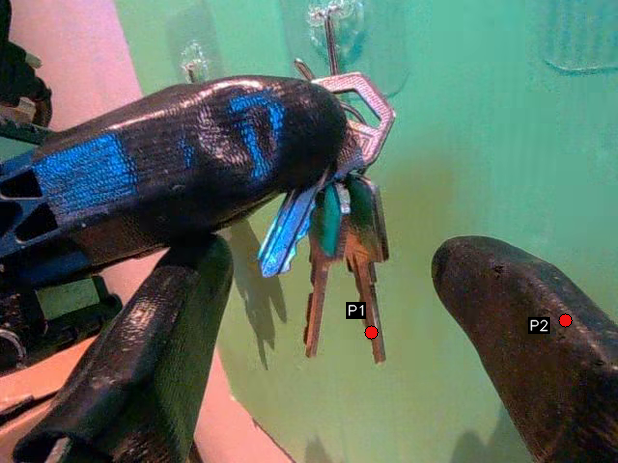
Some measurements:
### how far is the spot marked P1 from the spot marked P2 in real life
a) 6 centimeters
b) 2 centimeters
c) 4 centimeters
a) 6 centimeters

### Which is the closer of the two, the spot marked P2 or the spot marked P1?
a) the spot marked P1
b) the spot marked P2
b) the spot marked P2

